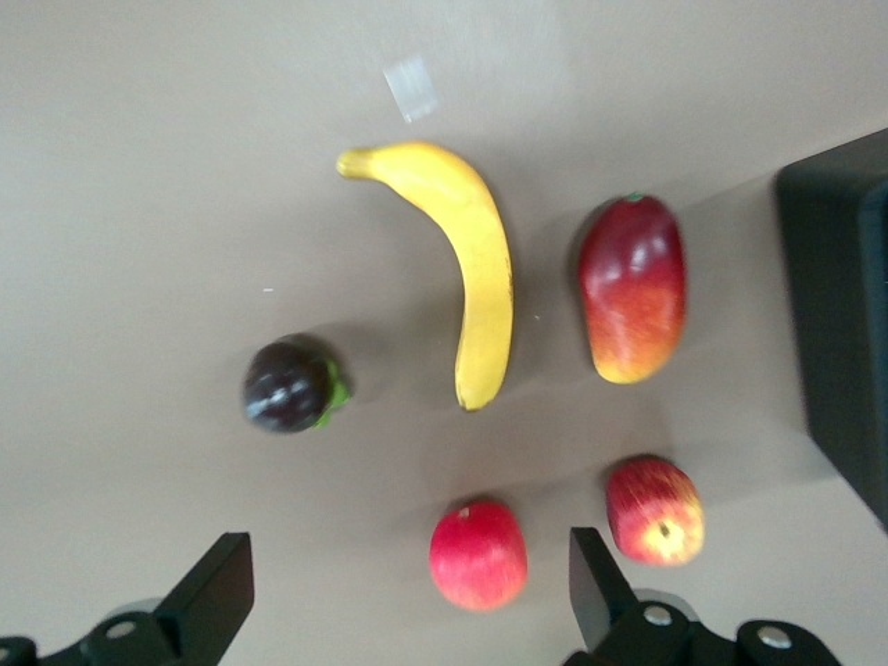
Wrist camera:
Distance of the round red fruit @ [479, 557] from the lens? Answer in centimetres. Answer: 38.7 cm
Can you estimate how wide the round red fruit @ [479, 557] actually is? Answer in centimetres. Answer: 7.4 cm
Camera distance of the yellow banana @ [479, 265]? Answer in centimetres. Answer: 32.9 cm
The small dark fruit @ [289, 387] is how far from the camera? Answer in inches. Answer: 13.7 in
